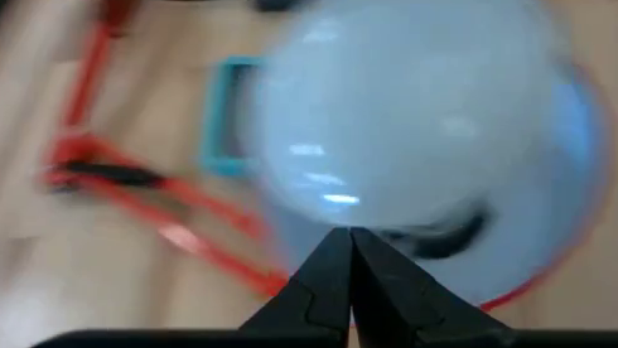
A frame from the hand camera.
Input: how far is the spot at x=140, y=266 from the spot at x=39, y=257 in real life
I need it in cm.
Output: I'd say 9.3 cm.
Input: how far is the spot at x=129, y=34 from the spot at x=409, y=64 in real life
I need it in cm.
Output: I'd say 39.8 cm.
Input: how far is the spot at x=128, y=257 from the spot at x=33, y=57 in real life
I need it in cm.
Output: I'd say 29.7 cm.
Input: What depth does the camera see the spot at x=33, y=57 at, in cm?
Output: It's roughly 45.2 cm from the lens.
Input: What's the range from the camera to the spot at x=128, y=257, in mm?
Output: Somewhere near 303 mm.
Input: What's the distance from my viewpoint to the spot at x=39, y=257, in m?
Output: 0.321 m, roughly.
